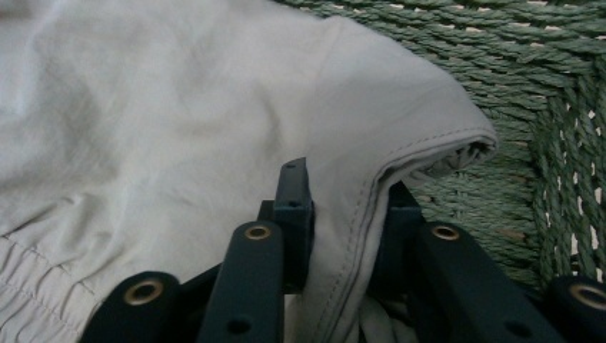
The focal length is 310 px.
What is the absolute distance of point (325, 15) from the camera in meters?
0.14

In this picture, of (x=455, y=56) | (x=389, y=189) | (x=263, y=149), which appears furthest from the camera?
(x=455, y=56)

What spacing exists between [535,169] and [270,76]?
0.445 feet

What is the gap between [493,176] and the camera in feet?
0.51

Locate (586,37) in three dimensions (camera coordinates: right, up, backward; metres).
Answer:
(0.110, 0.052, -0.120)

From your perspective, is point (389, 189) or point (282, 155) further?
point (282, 155)

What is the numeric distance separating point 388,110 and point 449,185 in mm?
95

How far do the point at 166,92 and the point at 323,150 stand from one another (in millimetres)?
80

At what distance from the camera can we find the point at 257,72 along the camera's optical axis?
5.07 inches

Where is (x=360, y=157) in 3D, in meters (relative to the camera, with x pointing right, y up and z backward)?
(0.014, 0.003, -0.076)

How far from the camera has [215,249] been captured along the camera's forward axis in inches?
3.80

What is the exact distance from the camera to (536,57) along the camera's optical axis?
0.13 m

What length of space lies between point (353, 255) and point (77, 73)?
0.443 feet

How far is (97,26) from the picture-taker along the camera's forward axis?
0.13 m

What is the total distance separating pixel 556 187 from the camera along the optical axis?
135 mm

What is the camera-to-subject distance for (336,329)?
7.3 cm

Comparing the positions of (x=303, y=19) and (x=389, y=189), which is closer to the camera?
(x=389, y=189)

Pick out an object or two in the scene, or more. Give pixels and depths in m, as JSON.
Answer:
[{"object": "garment", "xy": [215, 107], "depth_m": 0.125}, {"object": "basket wall", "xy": [543, 107], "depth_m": 0.151}]
